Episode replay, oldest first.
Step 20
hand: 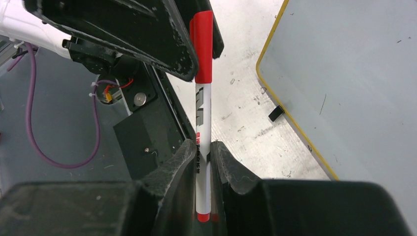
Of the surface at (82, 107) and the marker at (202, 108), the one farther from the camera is the surface at (82, 107).
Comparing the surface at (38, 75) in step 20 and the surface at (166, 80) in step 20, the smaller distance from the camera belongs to the surface at (166, 80) in step 20.
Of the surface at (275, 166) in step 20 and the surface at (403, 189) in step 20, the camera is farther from the surface at (275, 166) in step 20.
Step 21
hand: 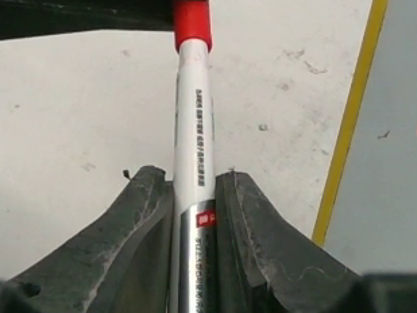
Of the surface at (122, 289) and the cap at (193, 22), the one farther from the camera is the cap at (193, 22).
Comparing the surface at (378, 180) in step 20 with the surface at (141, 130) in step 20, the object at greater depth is the surface at (141, 130) in step 20.
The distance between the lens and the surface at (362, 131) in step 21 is 24.8 centimetres.
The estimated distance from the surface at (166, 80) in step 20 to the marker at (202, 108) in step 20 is 33.2 centimetres.
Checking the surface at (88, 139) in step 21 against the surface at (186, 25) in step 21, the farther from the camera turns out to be the surface at (88, 139) in step 21.
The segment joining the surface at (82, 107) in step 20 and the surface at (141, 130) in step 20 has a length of 18.2 centimetres.
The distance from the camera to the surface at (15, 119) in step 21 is 43.5 centimetres.
